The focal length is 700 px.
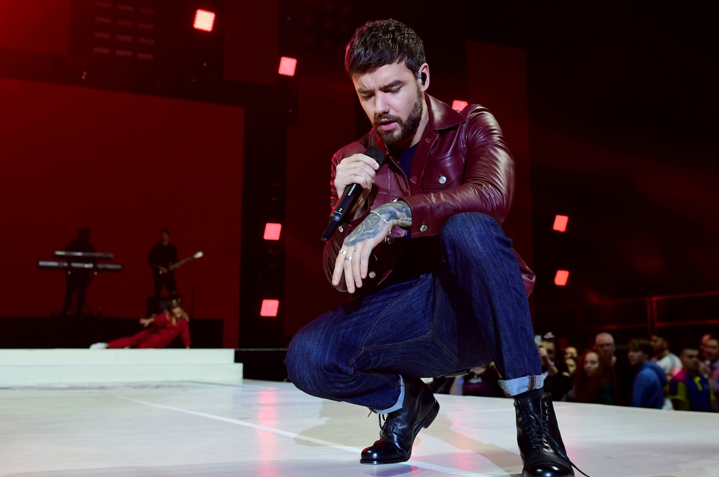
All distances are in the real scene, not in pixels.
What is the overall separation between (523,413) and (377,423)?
1.06 m

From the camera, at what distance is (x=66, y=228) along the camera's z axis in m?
8.30

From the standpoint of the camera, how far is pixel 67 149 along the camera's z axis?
8347 mm

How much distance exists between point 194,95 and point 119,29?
1154 millimetres

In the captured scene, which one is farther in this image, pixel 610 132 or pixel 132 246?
pixel 132 246

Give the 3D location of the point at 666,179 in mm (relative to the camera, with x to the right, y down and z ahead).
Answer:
(2695, -522, 6223)

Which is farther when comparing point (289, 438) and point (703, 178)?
point (703, 178)

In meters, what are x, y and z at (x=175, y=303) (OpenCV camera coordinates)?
(-1.74, 0.61, 6.61)

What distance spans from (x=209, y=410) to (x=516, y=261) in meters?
1.76

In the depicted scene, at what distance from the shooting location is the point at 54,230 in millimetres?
8225

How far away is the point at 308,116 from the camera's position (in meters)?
9.72

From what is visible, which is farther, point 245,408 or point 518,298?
point 245,408

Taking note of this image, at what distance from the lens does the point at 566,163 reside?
7.13m

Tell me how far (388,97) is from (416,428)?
68 centimetres

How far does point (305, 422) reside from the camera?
2.18 m

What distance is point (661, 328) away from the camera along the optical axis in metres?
6.79

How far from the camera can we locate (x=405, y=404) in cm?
144

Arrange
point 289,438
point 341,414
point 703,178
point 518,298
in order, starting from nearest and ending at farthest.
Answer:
1. point 518,298
2. point 289,438
3. point 341,414
4. point 703,178

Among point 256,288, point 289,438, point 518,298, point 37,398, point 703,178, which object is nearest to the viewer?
point 518,298

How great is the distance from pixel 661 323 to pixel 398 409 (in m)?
5.57

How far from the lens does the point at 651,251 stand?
22.0 feet

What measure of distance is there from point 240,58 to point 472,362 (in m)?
7.31

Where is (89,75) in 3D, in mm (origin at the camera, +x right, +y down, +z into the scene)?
(-2902, -1747, 7483)
